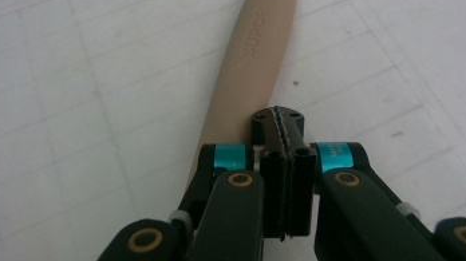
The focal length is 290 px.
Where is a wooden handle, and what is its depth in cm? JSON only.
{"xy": [252, 63], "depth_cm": 10.1}
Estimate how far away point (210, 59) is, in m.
0.125
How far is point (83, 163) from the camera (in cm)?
11.1
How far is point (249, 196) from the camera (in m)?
0.061
